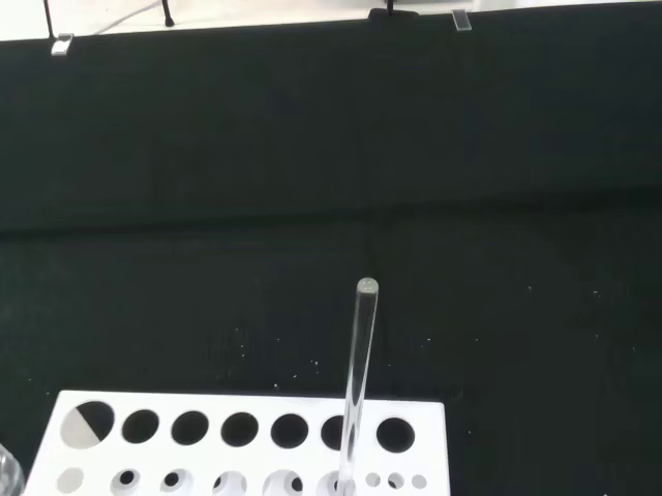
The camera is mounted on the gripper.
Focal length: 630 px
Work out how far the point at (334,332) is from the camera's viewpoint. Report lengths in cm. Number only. 50.6
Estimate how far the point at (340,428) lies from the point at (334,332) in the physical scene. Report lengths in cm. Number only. 14.7
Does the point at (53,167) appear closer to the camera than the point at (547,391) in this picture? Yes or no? No.
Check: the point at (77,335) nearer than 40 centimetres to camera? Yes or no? No.
